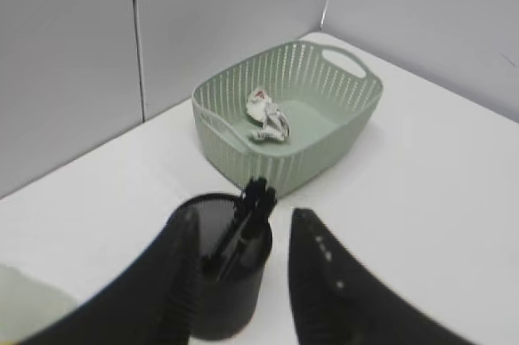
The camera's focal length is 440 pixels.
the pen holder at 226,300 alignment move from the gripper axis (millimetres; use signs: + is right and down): -9, 151
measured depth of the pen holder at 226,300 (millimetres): 308
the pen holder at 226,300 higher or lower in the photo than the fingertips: lower
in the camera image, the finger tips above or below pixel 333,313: above
